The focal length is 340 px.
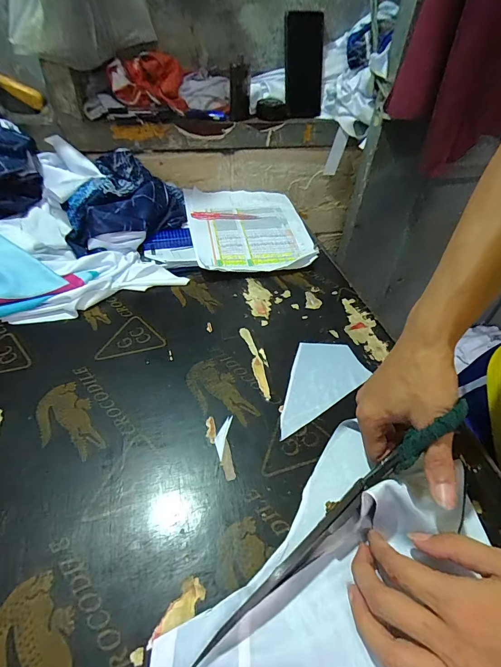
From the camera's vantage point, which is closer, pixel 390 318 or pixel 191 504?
pixel 191 504

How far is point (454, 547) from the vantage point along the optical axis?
25.4cm

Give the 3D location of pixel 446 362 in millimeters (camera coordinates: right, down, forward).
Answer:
(163, 24, 280)

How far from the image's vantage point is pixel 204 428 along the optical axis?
373mm

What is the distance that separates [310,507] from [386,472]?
79 mm

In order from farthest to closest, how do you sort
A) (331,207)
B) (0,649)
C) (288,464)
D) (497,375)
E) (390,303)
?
(390,303), (331,207), (497,375), (288,464), (0,649)

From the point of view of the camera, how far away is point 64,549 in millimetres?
287

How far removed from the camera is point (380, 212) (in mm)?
794

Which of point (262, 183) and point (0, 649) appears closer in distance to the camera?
point (0, 649)

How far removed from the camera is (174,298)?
1.755 ft

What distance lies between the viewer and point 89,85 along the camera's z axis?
58.9cm

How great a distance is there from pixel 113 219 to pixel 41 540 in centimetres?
45.6

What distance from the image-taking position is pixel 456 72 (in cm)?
55.1

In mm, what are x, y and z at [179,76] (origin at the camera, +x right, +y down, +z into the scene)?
(-133, -483, 635)

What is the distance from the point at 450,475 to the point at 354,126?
0.71 metres

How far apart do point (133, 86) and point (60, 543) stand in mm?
706

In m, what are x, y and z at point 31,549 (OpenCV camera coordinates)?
(-0.185, 0.182, 0.286)

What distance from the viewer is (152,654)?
23.9 centimetres

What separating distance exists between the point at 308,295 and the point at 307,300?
0.043ft

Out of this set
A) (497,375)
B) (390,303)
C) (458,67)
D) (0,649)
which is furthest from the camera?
(390,303)

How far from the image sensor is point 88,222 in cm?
54.6

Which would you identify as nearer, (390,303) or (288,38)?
(288,38)

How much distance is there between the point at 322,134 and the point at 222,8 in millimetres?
279
